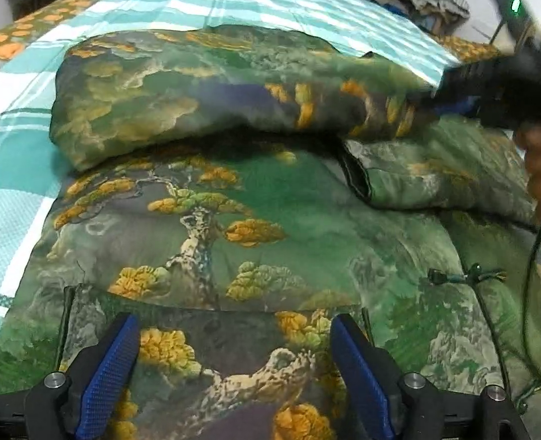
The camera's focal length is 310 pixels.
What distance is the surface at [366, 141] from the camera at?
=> Its depth is about 9.5 inches.
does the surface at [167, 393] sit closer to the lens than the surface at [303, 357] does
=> Yep
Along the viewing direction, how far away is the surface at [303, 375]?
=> 4.5 inches from the camera.
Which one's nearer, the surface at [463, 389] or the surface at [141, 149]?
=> It looks like the surface at [463, 389] is nearer.
